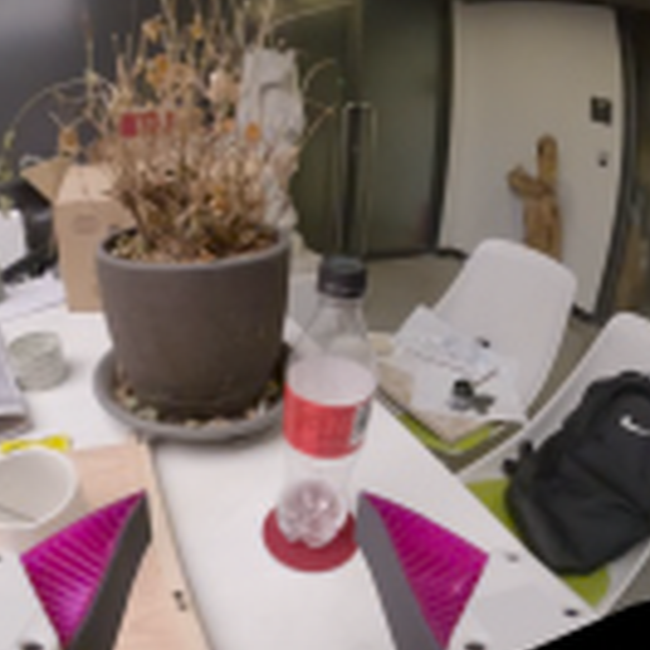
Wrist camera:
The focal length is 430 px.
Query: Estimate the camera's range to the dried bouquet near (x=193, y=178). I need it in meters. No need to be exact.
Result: 0.40 meters
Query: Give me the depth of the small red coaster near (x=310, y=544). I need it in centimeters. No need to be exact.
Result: 34 centimeters
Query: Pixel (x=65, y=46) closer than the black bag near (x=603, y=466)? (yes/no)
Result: No
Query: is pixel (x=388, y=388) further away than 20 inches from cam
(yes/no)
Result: Yes
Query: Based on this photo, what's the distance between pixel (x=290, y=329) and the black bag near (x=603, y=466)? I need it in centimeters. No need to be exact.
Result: 65 centimeters
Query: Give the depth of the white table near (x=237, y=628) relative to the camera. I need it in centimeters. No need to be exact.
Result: 26 centimeters
